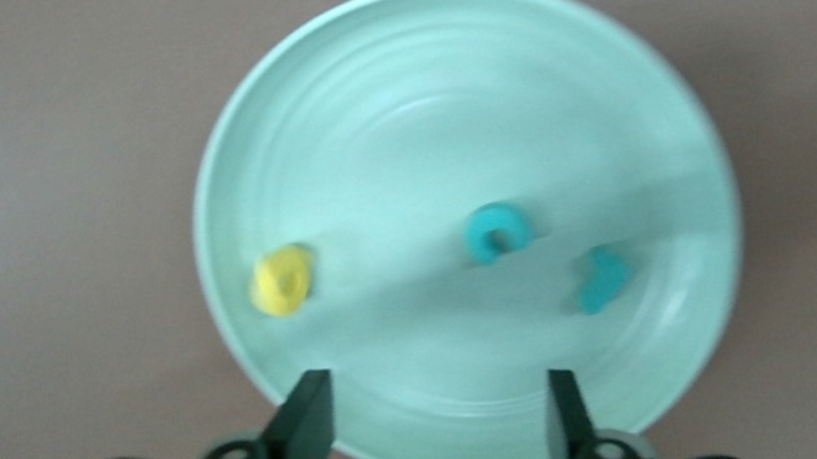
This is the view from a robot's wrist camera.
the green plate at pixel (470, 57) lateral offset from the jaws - Right by 0.9 cm.
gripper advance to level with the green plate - 4.6 cm.
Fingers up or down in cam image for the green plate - Up.
